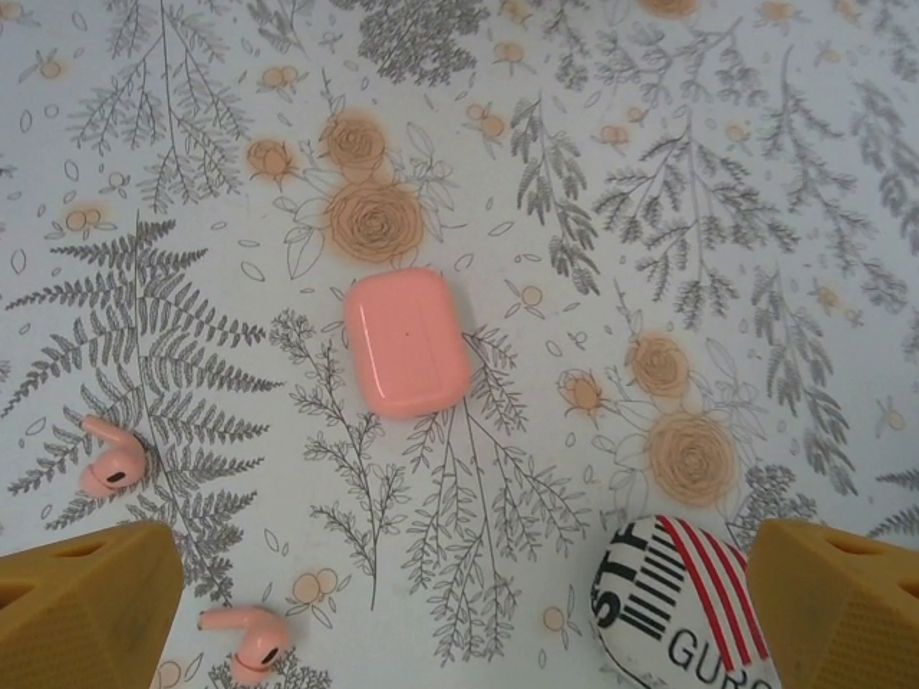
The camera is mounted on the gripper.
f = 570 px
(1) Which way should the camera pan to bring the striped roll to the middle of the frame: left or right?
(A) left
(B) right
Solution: B
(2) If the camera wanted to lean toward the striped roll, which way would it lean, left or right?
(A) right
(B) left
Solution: A
